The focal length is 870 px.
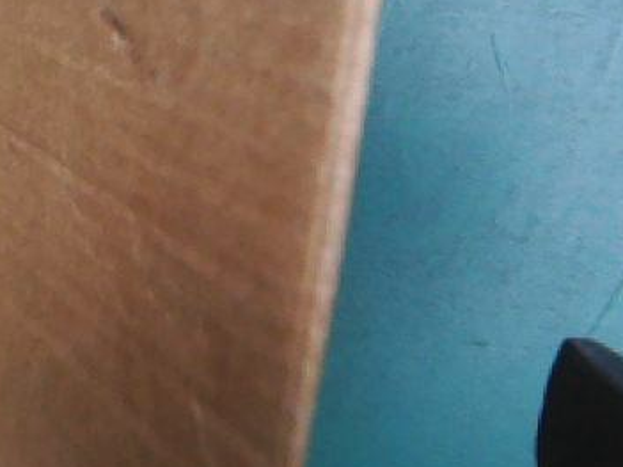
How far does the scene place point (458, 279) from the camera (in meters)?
0.207

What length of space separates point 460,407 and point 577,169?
61 millimetres

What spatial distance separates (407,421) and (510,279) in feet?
0.136

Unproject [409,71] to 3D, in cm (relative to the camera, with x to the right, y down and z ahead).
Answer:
(2.2, -3.6, 19.6)

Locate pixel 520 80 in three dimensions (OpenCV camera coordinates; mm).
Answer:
(45, -33, 196)

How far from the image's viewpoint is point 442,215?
20.4 cm

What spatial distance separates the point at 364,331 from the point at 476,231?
0.034 metres

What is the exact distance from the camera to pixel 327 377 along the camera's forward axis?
0.214 metres

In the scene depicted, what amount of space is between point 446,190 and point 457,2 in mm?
42

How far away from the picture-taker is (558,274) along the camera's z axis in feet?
0.678

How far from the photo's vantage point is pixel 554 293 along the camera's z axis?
0.682ft

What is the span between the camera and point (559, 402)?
123mm

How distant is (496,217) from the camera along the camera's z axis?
20.4 cm

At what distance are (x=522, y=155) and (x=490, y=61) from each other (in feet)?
0.072

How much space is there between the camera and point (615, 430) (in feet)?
0.360

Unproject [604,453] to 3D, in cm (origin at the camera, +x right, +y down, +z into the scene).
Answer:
(3.4, 2.6, 11.3)

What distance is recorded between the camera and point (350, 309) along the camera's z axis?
0.209m

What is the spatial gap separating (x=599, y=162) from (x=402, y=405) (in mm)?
71
